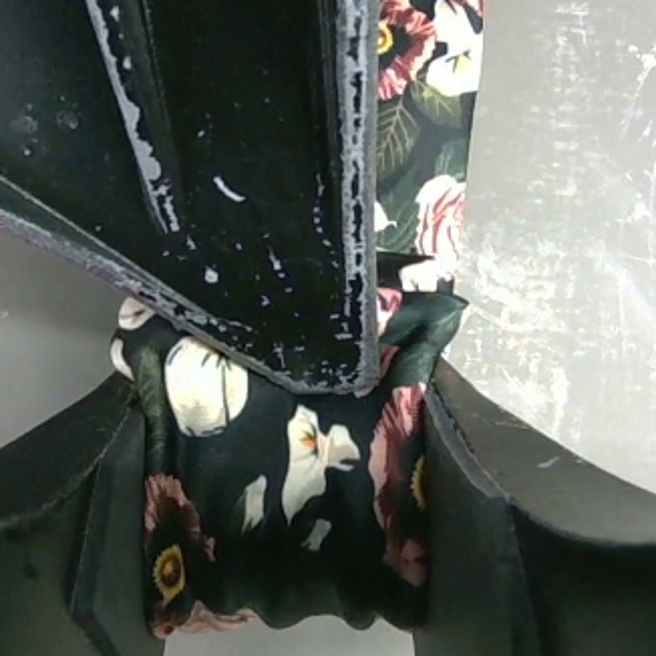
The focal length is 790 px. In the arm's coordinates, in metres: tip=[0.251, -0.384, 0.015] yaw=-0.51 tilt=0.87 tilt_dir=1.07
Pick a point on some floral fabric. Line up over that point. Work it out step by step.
Floral fabric: at (284, 500)
Spot straight below the gripper: (289, 349)
Offset right in the image ≈ 0.000 m
Offset up in the image ≈ -0.016 m
Image right, in the arm's axes = (cos(yaw), sin(yaw)) = (cos(-0.51), sin(-0.51)) = (0.873, -0.488)
Image up, in the arm's axes = (-sin(yaw), cos(yaw)) = (0.488, 0.873)
Move = offset right × image right + offset up × image up = 0.000 × (0.873, -0.488) + (-0.016) × (0.488, 0.873) = (-0.008, -0.014) m
New position = tip + move = (0.251, -0.384) + (-0.008, -0.014) = (0.243, -0.398) m
Distance to move = √((-0.008)² + (-0.014)²) = 0.016 m
Lined up before the move (within 0.02 m)? 0.016 < 0.02, so yes
